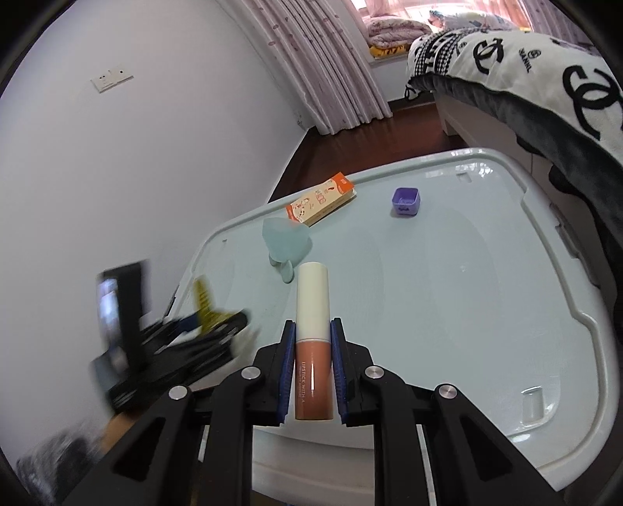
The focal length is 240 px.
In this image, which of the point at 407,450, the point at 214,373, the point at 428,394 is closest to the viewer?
the point at 407,450

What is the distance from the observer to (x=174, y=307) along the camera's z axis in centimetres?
41.2

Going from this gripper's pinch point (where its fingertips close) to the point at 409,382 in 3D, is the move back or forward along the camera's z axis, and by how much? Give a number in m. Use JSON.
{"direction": "forward", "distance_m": 0.039}

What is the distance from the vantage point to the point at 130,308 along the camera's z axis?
0.132 metres

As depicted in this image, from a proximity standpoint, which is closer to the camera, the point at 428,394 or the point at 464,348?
the point at 428,394

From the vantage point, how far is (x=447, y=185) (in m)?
0.278

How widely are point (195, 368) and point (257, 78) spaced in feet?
5.529

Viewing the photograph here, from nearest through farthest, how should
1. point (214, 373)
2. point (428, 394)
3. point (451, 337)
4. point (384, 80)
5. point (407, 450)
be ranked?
1. point (407, 450)
2. point (428, 394)
3. point (451, 337)
4. point (214, 373)
5. point (384, 80)

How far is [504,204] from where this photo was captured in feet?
0.708

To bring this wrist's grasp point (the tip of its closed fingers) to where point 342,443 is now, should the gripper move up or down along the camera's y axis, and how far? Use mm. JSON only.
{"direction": "down", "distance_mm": 107}

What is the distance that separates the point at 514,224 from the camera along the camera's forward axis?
0.638 feet

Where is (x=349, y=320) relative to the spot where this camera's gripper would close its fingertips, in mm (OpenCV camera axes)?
(35, 14, 106)

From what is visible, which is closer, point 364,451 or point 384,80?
point 364,451

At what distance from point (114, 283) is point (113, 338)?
38 millimetres

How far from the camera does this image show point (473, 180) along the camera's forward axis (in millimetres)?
260

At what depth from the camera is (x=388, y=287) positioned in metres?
0.236

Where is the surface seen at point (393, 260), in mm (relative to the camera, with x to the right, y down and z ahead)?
(87, -10, 253)

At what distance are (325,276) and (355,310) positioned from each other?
4.67 inches

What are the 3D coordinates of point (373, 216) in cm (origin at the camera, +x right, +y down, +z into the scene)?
(8.0, -7.1, 30.8)

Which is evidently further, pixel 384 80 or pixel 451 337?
pixel 384 80

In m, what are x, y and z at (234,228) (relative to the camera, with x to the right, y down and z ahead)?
(-0.173, -0.090, 0.494)

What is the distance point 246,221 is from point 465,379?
466 mm

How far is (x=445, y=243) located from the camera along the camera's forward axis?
0.231 m

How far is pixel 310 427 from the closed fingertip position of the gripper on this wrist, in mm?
116

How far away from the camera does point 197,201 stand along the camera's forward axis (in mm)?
774

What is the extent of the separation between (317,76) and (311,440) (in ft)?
6.183

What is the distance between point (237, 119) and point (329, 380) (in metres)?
1.263
